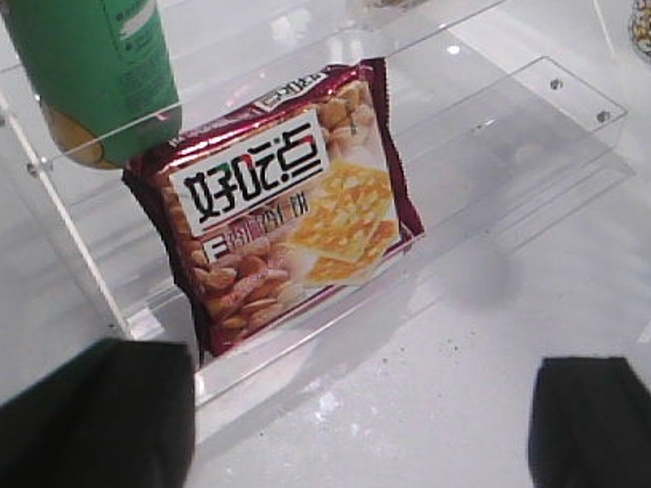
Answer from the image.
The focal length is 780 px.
Prompt: Is it the case that the point at (359, 166) is closer to the camera than the point at (573, 96)? Yes or no?
Response: yes

Prompt: Kindly provide the distance between the point at (353, 434) and the point at (573, 96).
Response: 314 mm

Prompt: What's the z-distance of the point at (74, 2) from the camera?
Response: 327 mm

Prompt: For the point at (158, 136) and the point at (35, 415), which is farther from the camera?
Response: the point at (158, 136)

Prompt: What's the distance to the point at (538, 479) from the camera position?
Response: 105 mm

Prompt: Camera-to-point at (353, 434) range?
Response: 409 mm

